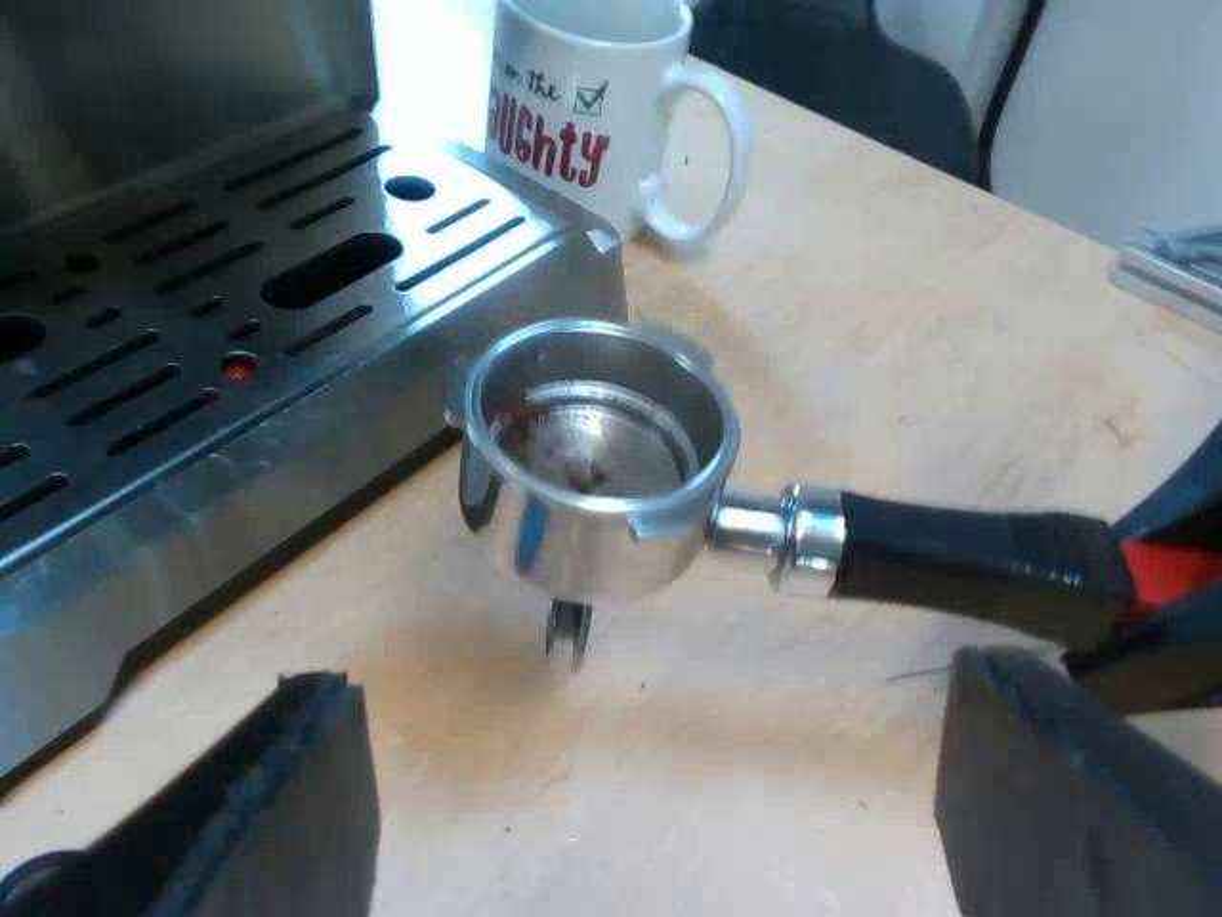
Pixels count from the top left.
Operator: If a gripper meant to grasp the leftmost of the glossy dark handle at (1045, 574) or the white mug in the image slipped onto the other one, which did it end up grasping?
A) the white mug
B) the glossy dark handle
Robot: B) the glossy dark handle
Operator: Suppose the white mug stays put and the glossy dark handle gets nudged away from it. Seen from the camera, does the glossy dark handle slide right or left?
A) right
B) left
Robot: A) right
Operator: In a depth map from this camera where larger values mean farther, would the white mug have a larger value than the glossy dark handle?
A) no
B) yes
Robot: B) yes
